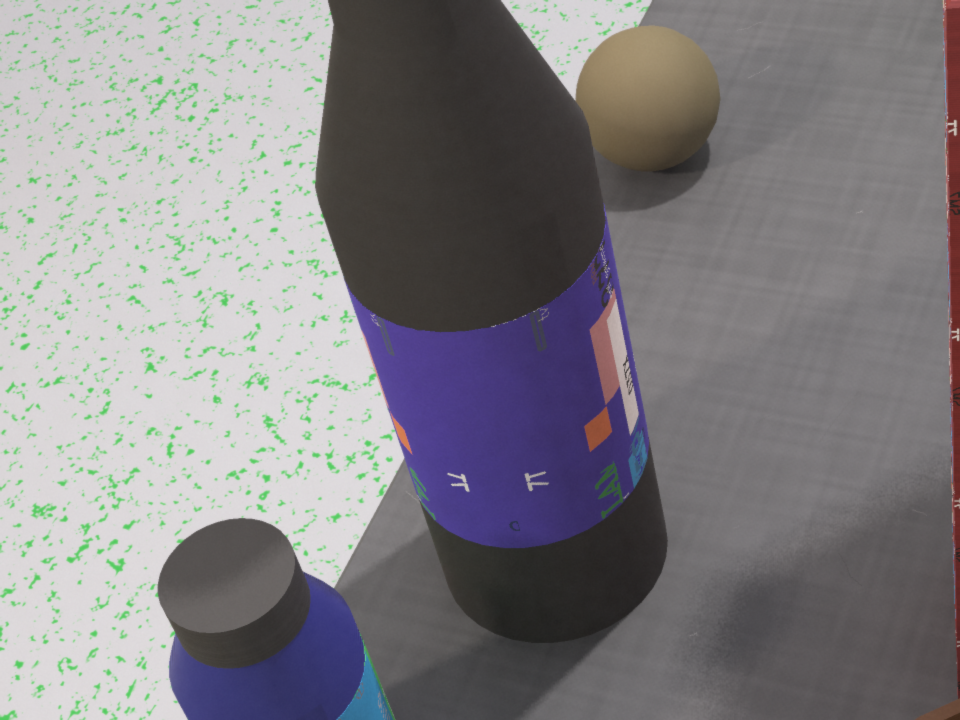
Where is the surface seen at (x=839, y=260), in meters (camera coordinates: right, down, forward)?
(0.106, -0.029, 0.555)

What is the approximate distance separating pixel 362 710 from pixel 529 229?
0.116 meters

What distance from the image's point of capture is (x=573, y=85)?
1.644m

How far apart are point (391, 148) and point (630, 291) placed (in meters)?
0.199

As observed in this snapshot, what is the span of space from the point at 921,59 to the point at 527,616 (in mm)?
248

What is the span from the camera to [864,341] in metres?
0.531

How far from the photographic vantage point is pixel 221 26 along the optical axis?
180.9 centimetres

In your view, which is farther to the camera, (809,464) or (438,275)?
(809,464)

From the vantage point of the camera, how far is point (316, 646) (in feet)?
1.326

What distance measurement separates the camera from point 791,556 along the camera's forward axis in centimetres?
48.5

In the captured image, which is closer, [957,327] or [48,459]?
[957,327]

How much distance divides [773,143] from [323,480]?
0.830 m

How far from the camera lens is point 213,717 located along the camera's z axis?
405mm

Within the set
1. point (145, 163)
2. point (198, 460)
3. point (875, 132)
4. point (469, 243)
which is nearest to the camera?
point (469, 243)

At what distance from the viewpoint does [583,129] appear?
1.302ft

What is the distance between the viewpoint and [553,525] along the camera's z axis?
44.7cm

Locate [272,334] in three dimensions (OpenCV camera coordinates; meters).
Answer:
(-0.165, -0.020, 1.501)
